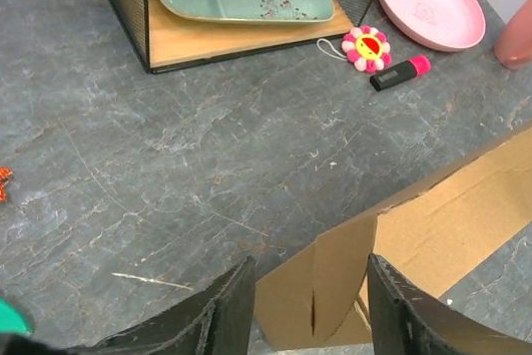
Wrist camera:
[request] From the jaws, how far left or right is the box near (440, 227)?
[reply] 7.6 cm right
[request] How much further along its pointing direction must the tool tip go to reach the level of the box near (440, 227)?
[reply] about 6.2 cm
